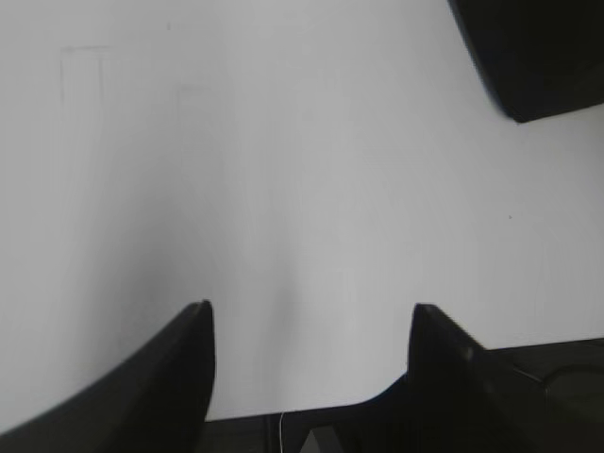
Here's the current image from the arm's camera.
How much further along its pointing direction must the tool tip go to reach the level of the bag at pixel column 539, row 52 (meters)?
0.19
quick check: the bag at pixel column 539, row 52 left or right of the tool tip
right
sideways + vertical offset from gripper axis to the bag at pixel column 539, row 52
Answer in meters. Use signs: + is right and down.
0.13, -0.07
